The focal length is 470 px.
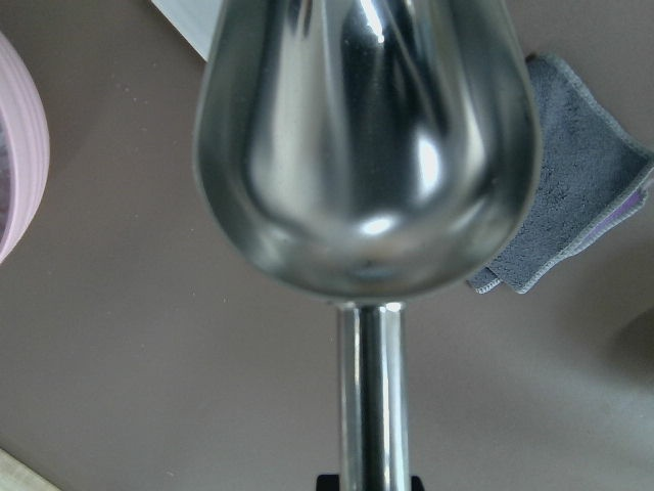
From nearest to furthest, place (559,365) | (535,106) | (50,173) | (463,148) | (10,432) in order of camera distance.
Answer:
(463,148), (535,106), (50,173), (559,365), (10,432)

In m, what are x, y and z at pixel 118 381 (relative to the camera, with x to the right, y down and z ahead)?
(-0.171, 0.112, 0.384)

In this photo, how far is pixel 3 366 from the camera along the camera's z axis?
379 millimetres

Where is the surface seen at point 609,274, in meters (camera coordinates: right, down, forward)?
(0.208, 0.023, 0.349)

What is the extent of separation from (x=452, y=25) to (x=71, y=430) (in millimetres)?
429

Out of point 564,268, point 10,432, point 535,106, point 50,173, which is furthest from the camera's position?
point 10,432

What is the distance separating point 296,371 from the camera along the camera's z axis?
38.1 centimetres

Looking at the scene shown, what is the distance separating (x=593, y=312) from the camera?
361mm

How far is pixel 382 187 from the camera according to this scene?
13.5cm

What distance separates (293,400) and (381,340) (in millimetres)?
304

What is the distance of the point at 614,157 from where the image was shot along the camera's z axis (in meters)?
0.31

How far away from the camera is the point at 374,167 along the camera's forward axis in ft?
0.44

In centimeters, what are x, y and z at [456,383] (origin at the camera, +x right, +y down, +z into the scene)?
(10.4, 11.4, 38.6)

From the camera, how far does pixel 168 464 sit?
1.372ft

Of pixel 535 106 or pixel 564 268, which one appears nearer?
pixel 535 106

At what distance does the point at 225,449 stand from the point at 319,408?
0.09 metres

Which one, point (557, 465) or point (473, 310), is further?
point (557, 465)

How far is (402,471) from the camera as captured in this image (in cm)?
10.3

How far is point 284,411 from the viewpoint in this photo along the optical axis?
396 mm

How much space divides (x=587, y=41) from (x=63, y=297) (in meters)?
0.40

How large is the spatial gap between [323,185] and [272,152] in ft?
0.06

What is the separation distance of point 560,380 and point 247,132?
1.163 feet

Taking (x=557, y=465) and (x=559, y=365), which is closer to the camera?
(x=559, y=365)
